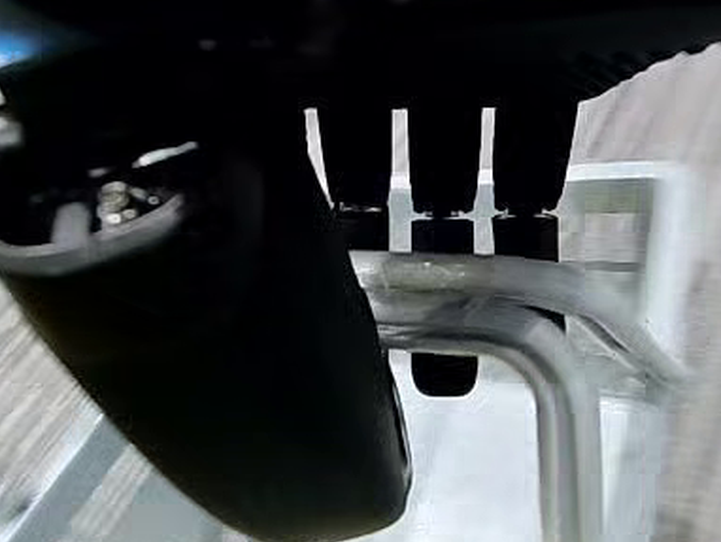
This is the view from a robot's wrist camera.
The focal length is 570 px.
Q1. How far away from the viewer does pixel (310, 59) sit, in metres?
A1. about 0.056 metres

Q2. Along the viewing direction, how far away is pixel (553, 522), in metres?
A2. about 0.114 metres

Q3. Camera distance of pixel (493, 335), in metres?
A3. about 0.099 metres

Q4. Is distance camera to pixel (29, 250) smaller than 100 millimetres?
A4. yep

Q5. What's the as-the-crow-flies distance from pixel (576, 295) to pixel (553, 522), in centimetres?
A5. about 5.0 centimetres

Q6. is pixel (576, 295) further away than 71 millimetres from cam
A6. yep

